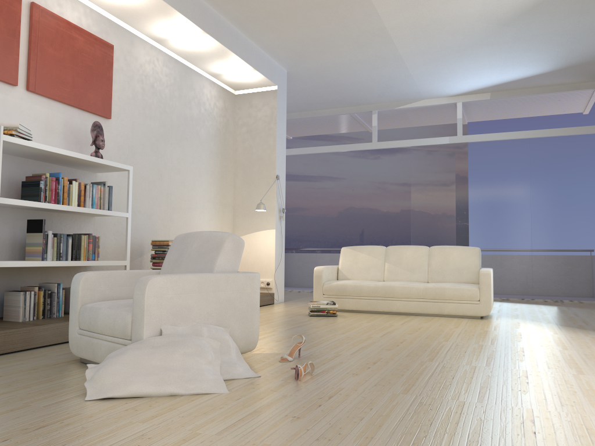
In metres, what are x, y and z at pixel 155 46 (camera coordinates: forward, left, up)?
(6.16, 1.70, 2.11)

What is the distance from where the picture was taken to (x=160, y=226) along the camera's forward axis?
6199 mm

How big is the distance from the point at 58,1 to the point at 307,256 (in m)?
7.46

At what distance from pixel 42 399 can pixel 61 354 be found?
117 centimetres

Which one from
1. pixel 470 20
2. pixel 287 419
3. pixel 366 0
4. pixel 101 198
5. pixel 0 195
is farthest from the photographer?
pixel 470 20

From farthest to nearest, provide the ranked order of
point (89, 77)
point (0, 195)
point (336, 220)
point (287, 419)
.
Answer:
point (336, 220), point (89, 77), point (0, 195), point (287, 419)

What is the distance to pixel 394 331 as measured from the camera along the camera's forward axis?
4.79 meters

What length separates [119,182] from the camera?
555 centimetres

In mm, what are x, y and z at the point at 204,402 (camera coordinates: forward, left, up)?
(2403, 435, -839)

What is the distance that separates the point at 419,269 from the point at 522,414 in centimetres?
449

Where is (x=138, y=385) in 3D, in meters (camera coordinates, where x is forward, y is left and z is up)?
(2.48, 0.77, -0.78)

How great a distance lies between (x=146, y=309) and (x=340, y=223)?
39.9 feet

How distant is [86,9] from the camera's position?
515cm

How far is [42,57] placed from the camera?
4615mm

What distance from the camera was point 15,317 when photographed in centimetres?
398

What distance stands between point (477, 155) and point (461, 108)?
893mm

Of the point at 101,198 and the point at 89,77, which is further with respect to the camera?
the point at 89,77

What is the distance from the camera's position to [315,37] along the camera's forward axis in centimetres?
680

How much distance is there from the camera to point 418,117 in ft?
33.8

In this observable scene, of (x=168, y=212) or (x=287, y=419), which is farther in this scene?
(x=168, y=212)

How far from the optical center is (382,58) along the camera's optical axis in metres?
7.48

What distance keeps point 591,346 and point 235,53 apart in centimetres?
504
